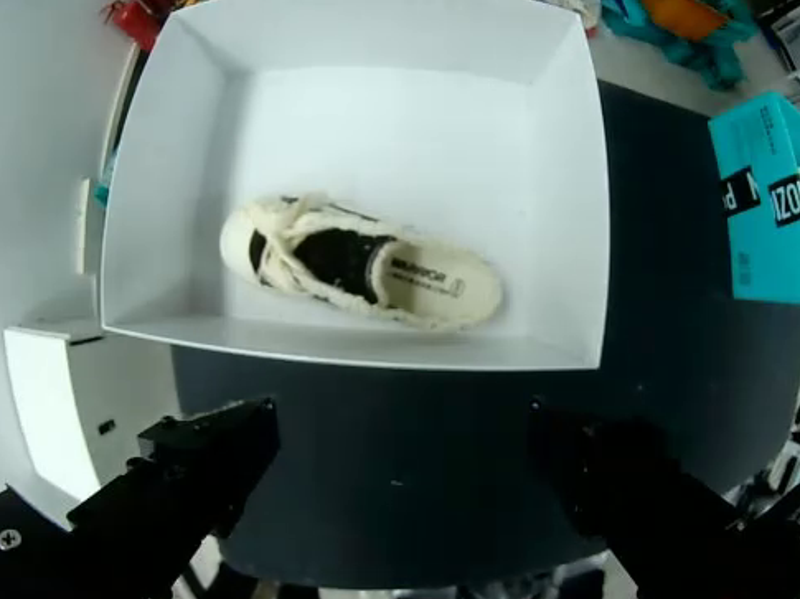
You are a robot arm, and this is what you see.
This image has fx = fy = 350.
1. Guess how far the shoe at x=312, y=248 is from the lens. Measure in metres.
0.288
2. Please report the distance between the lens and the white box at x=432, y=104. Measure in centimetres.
34.1
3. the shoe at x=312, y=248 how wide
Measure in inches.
3.1
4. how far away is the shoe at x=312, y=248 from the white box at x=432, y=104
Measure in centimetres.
20.4
